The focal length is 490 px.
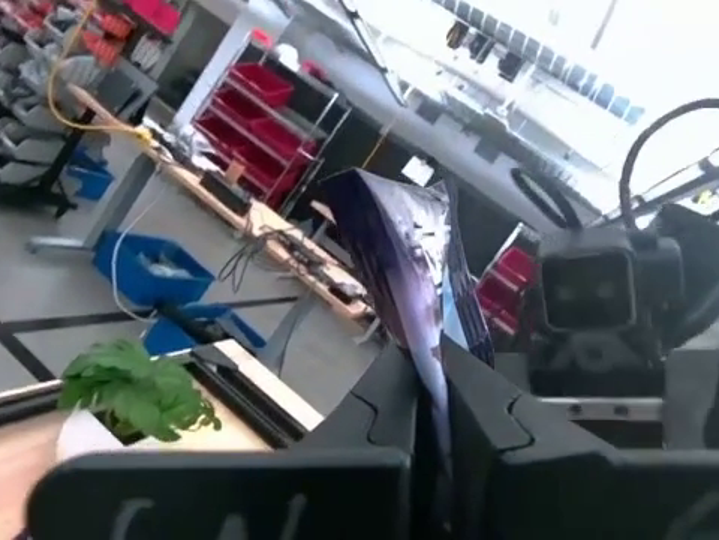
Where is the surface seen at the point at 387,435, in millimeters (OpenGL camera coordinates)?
(4, -22, -63)

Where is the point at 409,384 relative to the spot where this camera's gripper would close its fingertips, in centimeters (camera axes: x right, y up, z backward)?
(-0.6, 0.1, 3.0)

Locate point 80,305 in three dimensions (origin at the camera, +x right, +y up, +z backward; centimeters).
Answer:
(-131.4, -16.6, -232.0)

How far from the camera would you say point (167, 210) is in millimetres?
3871

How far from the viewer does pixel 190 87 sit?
5117mm

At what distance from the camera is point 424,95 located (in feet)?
15.934

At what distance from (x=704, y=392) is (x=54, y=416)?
1.858ft

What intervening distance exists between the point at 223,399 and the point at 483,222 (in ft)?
12.902

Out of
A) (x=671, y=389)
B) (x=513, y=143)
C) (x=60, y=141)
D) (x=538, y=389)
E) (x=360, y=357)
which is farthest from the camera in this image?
(x=513, y=143)

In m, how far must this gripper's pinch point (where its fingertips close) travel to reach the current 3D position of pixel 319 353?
3.624

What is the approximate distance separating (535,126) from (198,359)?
4248 mm

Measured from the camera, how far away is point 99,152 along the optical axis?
3.451 metres

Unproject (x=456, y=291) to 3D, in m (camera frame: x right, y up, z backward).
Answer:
(0.024, -0.005, -0.118)

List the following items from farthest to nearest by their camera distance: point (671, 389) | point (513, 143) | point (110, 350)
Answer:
point (513, 143) → point (110, 350) → point (671, 389)

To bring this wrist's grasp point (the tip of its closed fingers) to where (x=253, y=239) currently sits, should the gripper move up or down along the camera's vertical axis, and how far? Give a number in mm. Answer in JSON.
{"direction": "up", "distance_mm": 151}

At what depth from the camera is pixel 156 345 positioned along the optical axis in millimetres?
2312

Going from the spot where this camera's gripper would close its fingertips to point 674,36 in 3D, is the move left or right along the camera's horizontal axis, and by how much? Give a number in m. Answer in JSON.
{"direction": "right", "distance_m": 1.995}

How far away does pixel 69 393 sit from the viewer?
444mm

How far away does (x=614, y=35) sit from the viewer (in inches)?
130.99

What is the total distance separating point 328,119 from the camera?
5.006 meters

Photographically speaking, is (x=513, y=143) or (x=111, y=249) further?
(x=513, y=143)

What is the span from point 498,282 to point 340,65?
2770 millimetres

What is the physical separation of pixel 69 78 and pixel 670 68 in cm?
366.4

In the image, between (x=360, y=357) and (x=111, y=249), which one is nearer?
(x=111, y=249)

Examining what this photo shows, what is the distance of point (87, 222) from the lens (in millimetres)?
3081

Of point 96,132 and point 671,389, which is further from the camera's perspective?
point 96,132

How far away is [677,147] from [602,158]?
0.917 m
